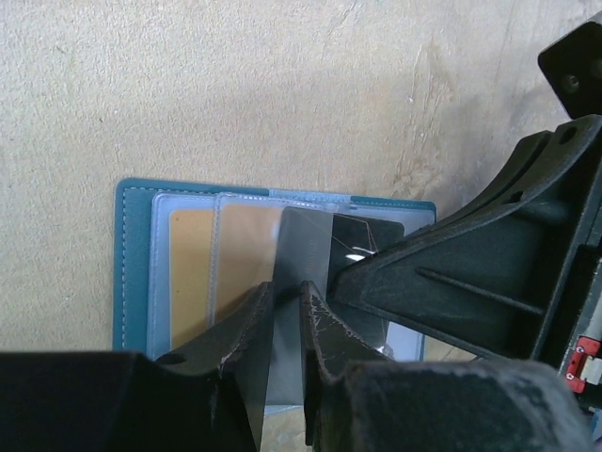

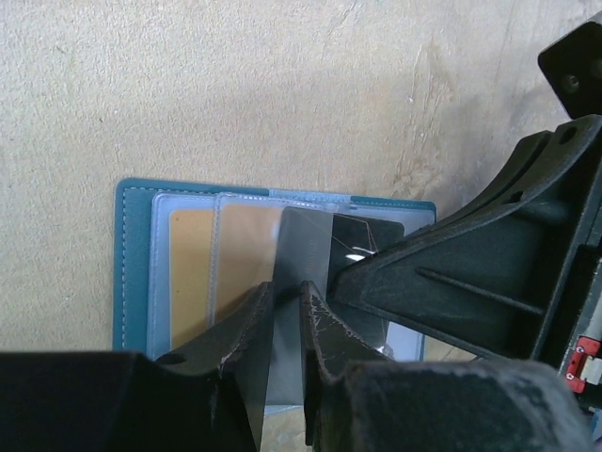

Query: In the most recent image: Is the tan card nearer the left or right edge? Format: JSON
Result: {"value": "left"}
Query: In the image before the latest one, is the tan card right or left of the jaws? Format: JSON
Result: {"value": "left"}
